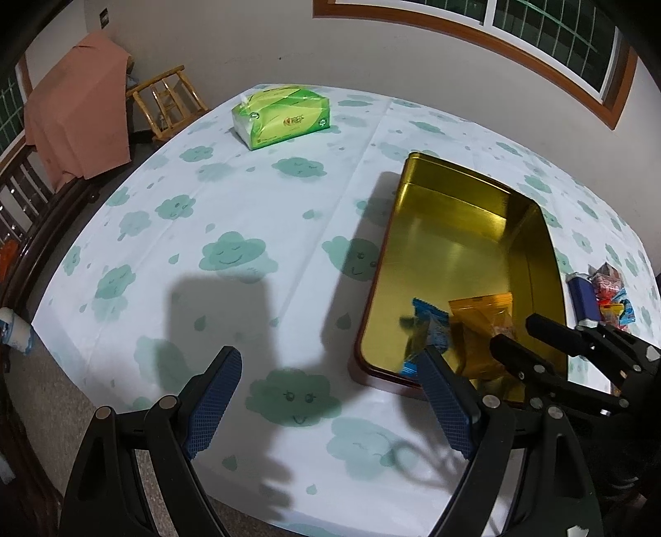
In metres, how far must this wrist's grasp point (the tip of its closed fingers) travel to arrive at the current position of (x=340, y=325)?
0.07

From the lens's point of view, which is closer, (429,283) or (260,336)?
(260,336)

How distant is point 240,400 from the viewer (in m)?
0.17

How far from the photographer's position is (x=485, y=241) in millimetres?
248

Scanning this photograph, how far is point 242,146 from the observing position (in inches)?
13.19

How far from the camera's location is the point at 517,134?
0.81 metres

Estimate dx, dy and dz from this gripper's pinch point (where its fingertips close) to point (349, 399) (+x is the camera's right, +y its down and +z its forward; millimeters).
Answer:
(14, 51, 39)

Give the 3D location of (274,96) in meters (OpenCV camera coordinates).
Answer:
(-0.081, -0.274, 0.299)

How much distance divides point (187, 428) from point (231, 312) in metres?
0.15

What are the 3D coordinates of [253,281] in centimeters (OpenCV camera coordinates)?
(-6.7, 0.1, 21.7)

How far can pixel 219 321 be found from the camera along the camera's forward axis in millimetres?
197

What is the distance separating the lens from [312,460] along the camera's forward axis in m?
0.15

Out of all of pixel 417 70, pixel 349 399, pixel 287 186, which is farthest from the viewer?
pixel 417 70

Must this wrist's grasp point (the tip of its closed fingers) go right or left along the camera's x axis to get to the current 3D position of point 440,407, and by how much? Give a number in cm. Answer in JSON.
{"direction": "right", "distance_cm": 4.2}

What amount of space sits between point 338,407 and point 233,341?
0.10 m

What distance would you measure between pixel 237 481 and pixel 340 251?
0.21 metres

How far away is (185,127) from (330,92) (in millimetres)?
1122

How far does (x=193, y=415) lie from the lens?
0.07 m

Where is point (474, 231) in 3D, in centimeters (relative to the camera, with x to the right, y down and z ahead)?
(16.6, -5.7, 25.4)

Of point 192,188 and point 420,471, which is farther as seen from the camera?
point 192,188

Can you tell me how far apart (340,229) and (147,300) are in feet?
0.68

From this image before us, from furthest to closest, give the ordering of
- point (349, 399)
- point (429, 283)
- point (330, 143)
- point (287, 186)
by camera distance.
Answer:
point (330, 143) → point (287, 186) → point (429, 283) → point (349, 399)

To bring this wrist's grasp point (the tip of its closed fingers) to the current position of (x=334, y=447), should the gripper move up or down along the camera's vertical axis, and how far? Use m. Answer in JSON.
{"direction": "down", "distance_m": 0.082}

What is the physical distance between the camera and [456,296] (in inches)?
8.40

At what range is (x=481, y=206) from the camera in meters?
0.27

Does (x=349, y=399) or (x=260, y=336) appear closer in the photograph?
(x=349, y=399)

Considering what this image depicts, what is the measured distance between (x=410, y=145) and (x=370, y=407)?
364mm
